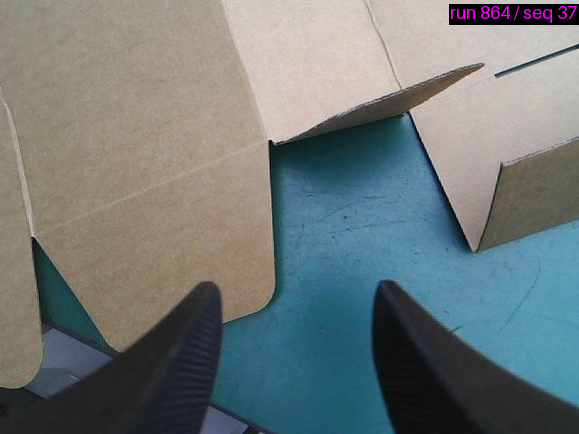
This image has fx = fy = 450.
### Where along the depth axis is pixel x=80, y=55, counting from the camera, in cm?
Roughly 32.7 centimetres from the viewpoint.

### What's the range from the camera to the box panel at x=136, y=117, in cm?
About 31.6 centimetres from the camera.

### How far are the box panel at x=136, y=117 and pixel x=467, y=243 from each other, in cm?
Estimated: 23.9 centimetres.

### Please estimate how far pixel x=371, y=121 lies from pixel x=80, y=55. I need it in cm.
Best guess: 21.4 centimetres.

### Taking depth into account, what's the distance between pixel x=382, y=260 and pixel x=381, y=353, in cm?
Roughly 18.2 centimetres.

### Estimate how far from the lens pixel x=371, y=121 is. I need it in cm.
Roughly 30.3 centimetres.

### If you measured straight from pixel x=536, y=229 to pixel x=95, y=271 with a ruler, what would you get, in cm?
Estimated: 28.4 centimetres.

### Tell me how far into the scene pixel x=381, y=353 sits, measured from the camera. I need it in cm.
Around 11.2 centimetres.

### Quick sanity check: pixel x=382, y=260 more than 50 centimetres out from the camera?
No

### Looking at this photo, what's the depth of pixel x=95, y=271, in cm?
I'd estimate 30.2 centimetres.

